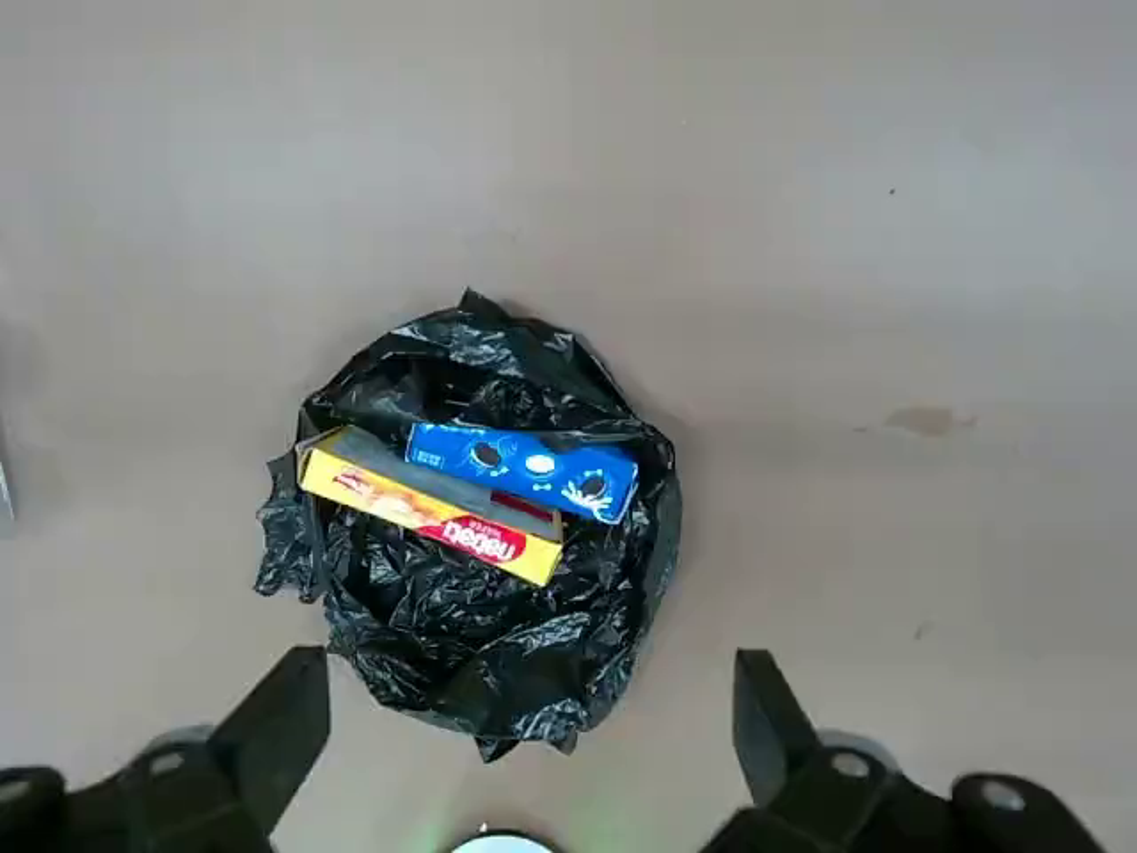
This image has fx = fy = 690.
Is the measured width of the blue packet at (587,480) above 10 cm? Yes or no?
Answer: No
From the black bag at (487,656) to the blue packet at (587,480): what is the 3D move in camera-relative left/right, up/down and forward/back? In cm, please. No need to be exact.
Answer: Right 9 cm; up 16 cm; back 8 cm
